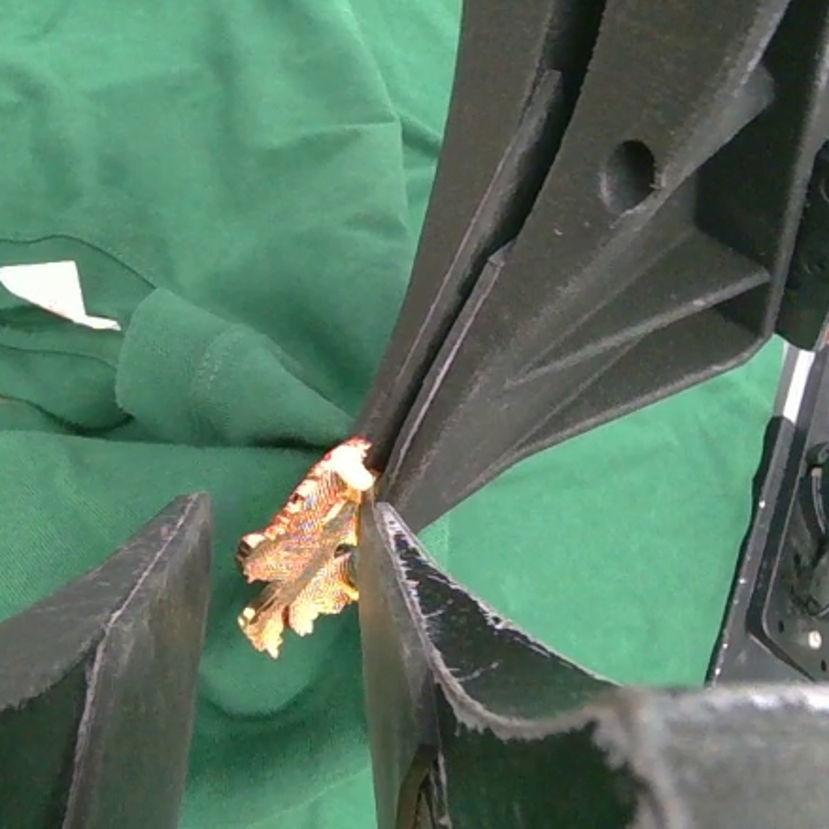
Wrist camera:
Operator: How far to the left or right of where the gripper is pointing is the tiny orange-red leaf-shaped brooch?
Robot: 0.2 cm right
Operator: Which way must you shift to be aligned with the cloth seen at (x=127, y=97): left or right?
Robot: left
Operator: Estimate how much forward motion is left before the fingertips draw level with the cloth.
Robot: 18.2 cm
